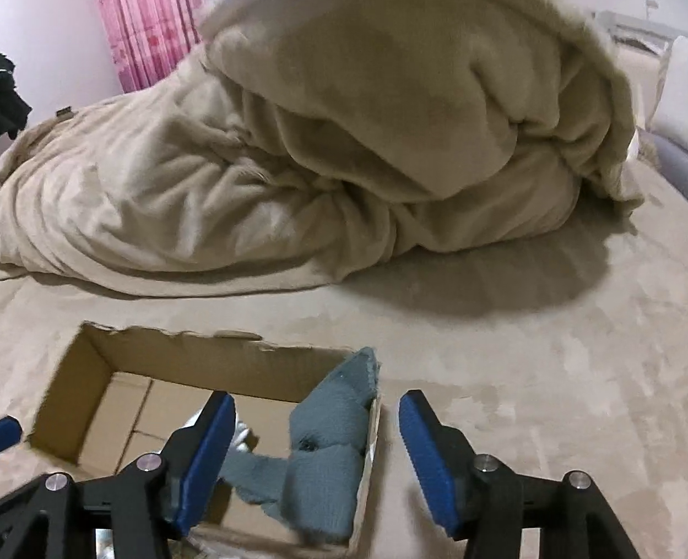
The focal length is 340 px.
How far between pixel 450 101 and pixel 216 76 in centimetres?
26.9

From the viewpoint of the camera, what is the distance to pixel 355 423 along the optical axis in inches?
7.13

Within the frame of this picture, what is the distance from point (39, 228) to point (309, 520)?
0.547 m

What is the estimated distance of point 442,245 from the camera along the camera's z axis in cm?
35.8

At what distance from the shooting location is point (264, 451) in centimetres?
22.0

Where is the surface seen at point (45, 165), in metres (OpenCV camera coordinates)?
(-0.519, -0.221, 0.402)

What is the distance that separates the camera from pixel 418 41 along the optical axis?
158 millimetres

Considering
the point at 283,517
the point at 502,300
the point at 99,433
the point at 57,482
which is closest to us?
the point at 57,482

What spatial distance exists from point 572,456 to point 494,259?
0.775 feet

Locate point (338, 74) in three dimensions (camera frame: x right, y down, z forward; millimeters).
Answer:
(-1, -133, 192)

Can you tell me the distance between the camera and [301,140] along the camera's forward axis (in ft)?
0.929

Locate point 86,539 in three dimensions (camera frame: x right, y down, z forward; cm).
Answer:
(-6.2, 6.3, 4.5)

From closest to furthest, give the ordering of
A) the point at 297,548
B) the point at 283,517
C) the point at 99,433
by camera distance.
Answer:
the point at 297,548 < the point at 283,517 < the point at 99,433

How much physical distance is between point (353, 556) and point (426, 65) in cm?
30.6

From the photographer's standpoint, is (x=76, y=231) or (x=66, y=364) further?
(x=76, y=231)

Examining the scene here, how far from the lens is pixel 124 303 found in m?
0.356

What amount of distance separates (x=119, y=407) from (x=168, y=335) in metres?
0.104

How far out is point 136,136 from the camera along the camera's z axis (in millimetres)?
301

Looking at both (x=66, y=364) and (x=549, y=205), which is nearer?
(x=66, y=364)

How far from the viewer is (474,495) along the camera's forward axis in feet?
0.215

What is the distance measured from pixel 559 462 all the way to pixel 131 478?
26.9cm

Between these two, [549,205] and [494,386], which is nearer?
[494,386]

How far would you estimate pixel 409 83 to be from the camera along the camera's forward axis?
18.6 cm
